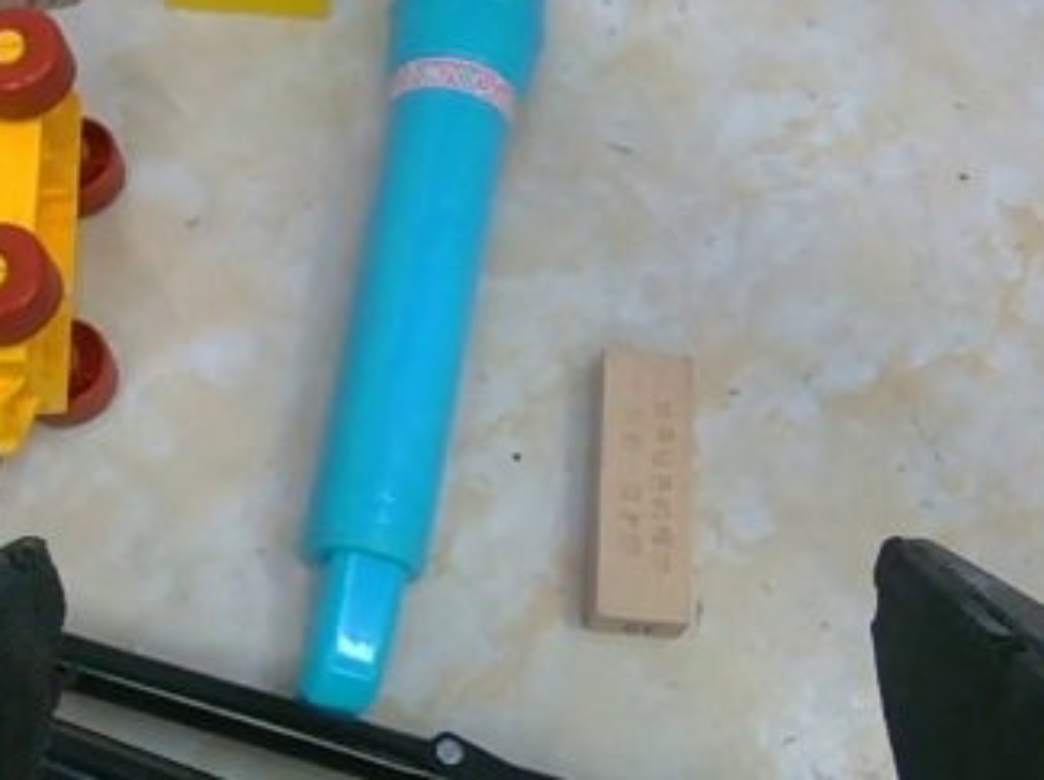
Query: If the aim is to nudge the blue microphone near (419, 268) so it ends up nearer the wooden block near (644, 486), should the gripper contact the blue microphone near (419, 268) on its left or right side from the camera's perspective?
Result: Left.
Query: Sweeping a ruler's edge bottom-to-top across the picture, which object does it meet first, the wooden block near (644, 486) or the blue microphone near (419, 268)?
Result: The wooden block.
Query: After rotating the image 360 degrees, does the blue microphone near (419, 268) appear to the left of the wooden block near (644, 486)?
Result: Yes.
